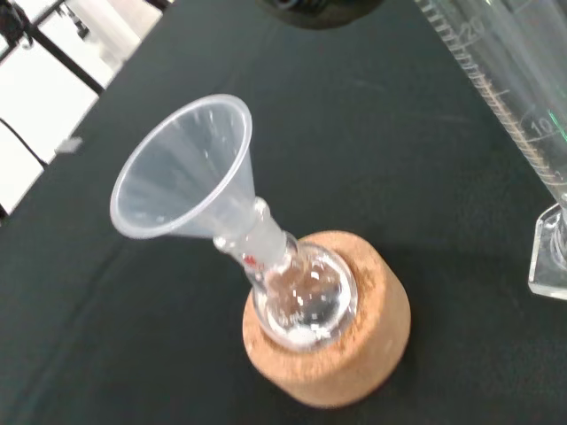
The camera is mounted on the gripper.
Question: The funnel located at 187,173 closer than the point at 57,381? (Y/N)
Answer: Y

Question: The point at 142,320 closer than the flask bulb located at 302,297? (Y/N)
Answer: N

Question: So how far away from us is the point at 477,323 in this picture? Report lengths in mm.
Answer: 243mm

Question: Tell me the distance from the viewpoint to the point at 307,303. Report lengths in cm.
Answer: 24.5cm

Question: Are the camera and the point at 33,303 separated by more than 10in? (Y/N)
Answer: Y

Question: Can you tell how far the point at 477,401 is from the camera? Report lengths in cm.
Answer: 22.3cm

